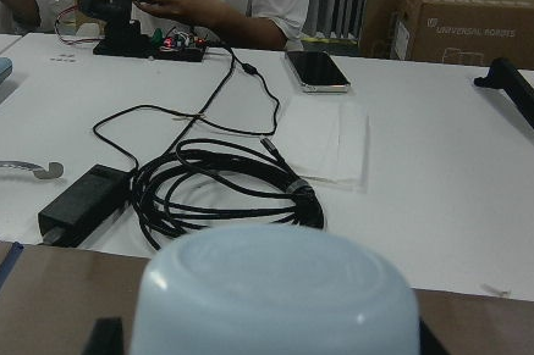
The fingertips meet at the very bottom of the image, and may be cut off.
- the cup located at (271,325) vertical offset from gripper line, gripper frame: Up: 3.1 centimeters
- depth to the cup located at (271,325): 10.0 centimeters
